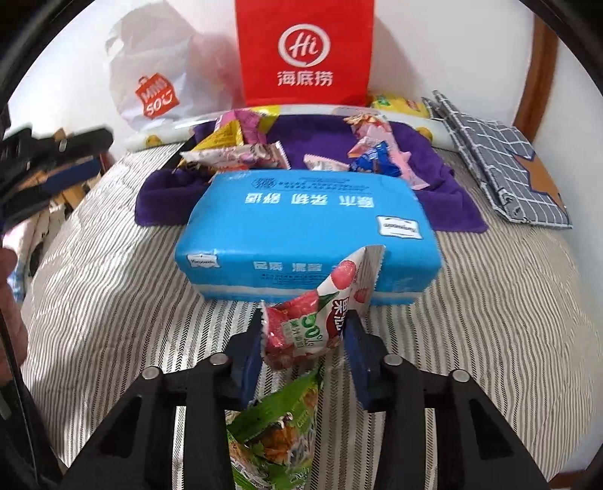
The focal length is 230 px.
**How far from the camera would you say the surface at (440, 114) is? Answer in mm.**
336 millimetres

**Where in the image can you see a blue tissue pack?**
(304, 233)

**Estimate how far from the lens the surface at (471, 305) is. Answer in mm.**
153 millimetres

